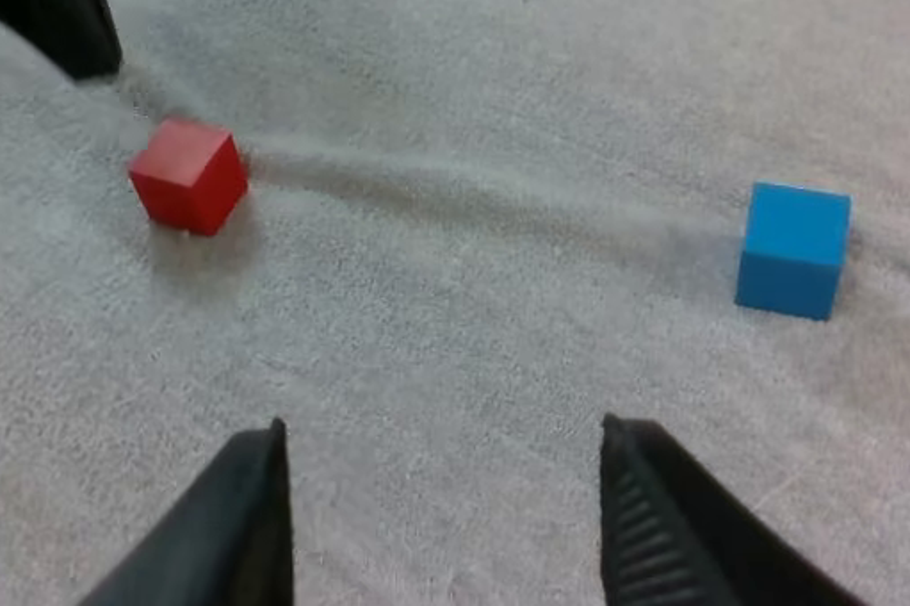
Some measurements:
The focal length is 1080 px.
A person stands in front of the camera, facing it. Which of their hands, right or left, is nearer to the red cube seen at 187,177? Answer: right
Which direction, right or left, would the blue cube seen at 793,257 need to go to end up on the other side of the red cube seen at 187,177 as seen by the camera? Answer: left
